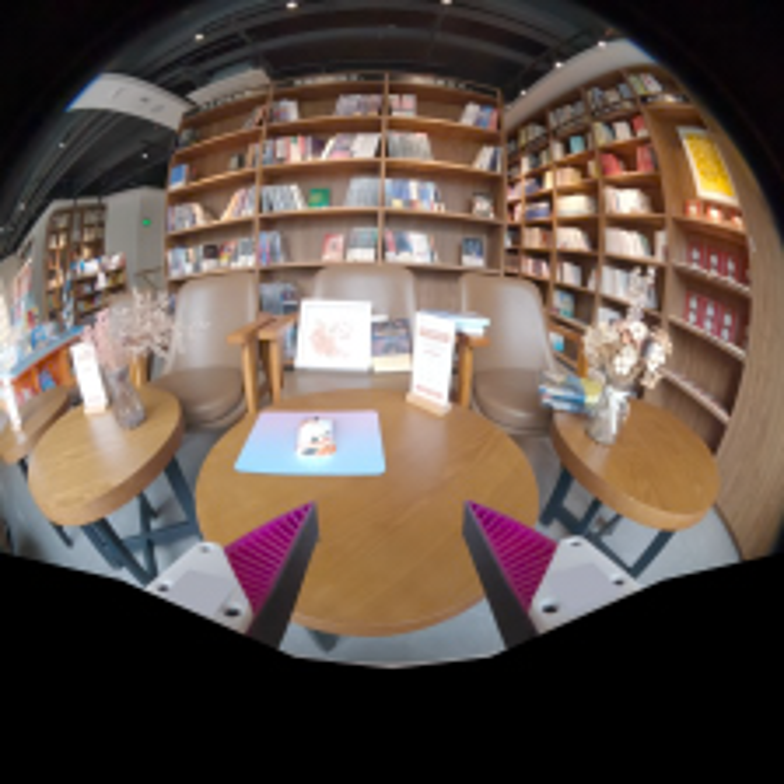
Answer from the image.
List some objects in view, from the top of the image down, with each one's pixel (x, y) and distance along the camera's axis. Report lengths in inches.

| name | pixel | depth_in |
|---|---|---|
| book | [320, 197] | 72.7 |
| book | [334, 246] | 81.0 |
| book | [474, 253] | 79.7 |
| brown leather chair | [386, 288] | 48.6 |
| framed picture | [330, 334] | 46.1 |
| white sign stand | [432, 337] | 25.6 |
| book | [390, 341] | 46.5 |
| brown leather chair | [505, 372] | 48.1 |
| brown leather chair | [215, 376] | 42.0 |
| glass vase | [610, 411] | 21.3 |
| blue pink mouse pad | [267, 446] | 21.1 |
| round wooden side table | [390, 558] | 13.5 |

